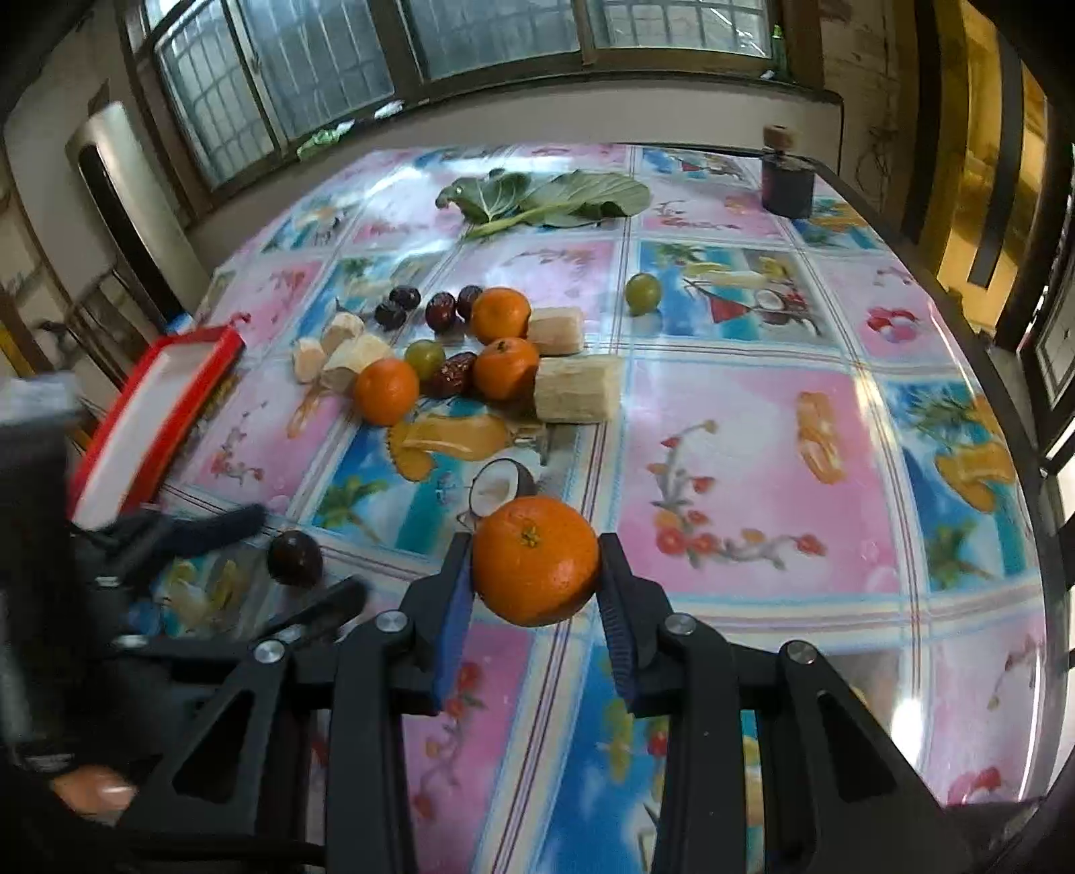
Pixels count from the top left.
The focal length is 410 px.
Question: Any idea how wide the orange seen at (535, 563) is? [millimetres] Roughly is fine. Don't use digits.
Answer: Thirty-four millimetres

